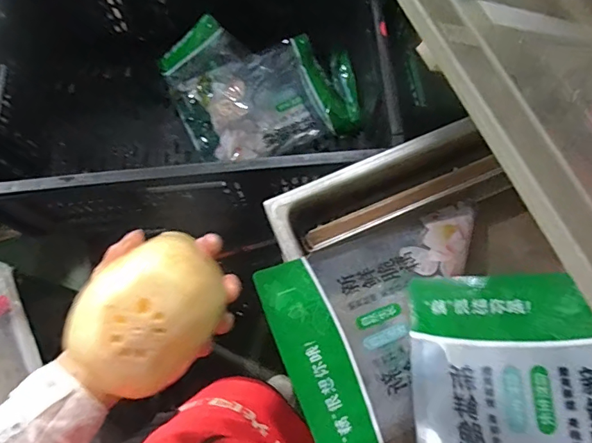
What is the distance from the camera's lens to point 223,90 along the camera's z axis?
0.794 metres

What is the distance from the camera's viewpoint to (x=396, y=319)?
0.492 meters

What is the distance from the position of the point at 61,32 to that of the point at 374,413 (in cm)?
76.0

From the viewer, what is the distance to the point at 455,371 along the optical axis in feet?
1.402

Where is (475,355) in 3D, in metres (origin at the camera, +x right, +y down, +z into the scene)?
(0.171, 0.128, 0.433)

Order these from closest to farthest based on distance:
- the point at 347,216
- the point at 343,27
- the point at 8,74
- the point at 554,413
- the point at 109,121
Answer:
the point at 554,413 < the point at 347,216 < the point at 8,74 < the point at 109,121 < the point at 343,27

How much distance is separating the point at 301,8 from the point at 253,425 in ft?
2.515

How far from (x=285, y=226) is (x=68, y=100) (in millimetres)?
548

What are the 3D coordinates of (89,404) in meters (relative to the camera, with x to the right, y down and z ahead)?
(-0.160, 0.142, 0.354)

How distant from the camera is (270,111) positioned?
0.807m

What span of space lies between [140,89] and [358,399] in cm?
69.4

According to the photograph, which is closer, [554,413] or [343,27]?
[554,413]

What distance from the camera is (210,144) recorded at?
0.794m

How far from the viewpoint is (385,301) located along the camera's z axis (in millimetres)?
500

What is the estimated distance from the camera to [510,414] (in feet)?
1.310

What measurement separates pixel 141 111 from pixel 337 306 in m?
0.592

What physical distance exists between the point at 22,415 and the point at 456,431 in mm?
345

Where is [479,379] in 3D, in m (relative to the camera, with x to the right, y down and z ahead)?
(0.170, 0.147, 0.422)

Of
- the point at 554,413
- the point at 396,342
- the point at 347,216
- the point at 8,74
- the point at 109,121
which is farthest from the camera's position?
the point at 109,121

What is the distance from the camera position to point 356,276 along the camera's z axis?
50.7 centimetres

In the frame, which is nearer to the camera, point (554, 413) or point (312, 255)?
point (554, 413)

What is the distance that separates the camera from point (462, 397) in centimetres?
41.5
